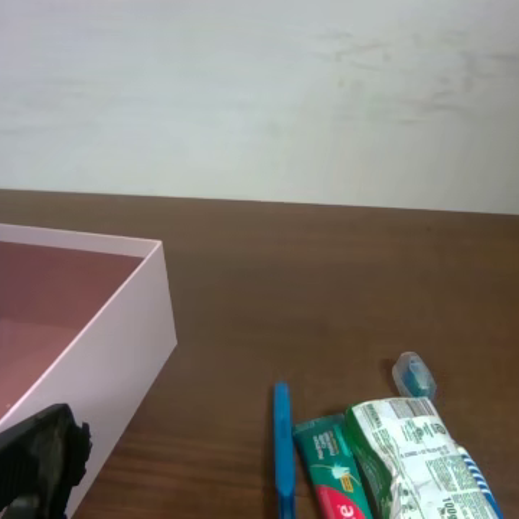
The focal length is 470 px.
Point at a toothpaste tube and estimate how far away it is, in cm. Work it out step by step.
Location: (325, 451)
Opposite edges: (310, 478), (354, 465)
Size in pixels = sqrt((354 - 310)^2 + (478 - 465)^2) = 46 px
Real size ≈ 2.6 cm
Distance from the camera = focal length * real size / size in pixels = 470 * 2.6 / 46 = 26.6 cm
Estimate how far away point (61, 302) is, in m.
0.363
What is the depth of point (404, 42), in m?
0.518
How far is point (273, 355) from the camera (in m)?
0.364
